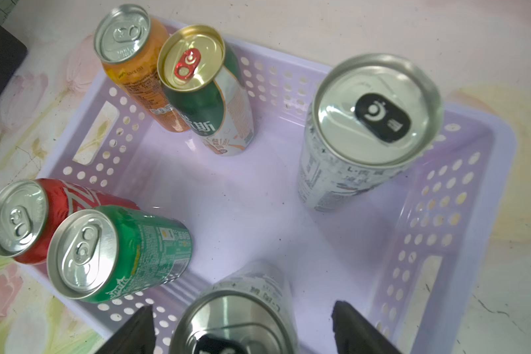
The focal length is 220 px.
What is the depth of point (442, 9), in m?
0.26
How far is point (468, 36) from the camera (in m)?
0.25
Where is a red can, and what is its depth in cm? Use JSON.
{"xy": [32, 205], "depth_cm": 16.8}
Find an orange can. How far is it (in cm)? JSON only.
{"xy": [131, 36], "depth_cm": 18.5}
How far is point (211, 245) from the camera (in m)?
0.25
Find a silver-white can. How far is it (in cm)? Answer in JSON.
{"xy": [375, 109], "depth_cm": 10.2}
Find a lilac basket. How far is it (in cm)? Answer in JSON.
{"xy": [354, 255], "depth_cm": 22.1}
